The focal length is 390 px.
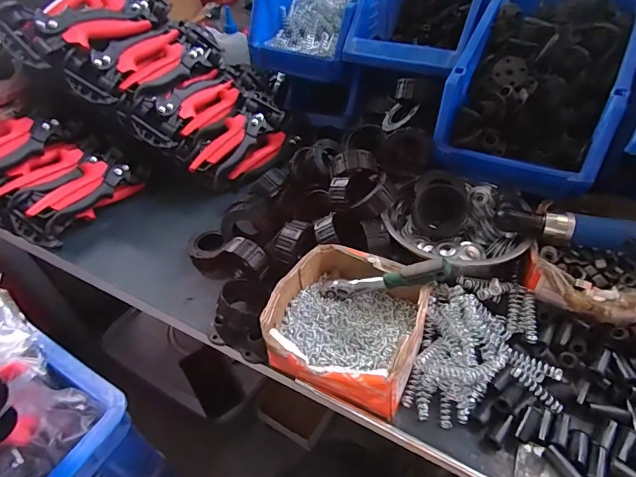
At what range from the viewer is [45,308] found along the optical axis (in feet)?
3.225

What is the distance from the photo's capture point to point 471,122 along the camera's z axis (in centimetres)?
51.2

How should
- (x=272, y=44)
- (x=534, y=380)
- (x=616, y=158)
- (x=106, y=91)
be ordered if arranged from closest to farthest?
(x=534, y=380) < (x=616, y=158) < (x=106, y=91) < (x=272, y=44)

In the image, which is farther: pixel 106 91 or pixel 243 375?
pixel 243 375

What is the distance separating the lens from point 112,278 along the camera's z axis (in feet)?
1.860

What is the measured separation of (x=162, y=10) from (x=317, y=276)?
561 mm

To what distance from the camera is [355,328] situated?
44.0 cm

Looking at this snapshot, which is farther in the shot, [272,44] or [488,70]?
[272,44]

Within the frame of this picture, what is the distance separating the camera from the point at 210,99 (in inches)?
27.37

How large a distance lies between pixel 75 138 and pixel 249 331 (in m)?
0.480

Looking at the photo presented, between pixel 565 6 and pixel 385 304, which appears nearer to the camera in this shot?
pixel 385 304

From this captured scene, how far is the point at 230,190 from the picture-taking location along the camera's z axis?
0.686 meters

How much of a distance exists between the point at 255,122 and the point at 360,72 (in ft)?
0.669

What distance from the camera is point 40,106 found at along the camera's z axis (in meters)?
0.667

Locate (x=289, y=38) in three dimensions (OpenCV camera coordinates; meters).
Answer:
(-0.054, -0.386, 0.752)

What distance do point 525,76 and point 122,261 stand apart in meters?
0.631

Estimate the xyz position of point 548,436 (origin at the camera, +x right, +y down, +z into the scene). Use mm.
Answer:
(210, 179, 349)

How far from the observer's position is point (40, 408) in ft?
1.708

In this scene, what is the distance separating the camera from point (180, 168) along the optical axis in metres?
0.682

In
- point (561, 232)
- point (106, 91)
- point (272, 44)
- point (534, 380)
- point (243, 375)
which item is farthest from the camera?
point (243, 375)

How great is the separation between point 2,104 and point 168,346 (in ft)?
1.845

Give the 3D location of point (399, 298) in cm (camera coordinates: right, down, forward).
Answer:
(9.8, 7.2, 46.5)

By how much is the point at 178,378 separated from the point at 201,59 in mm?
646
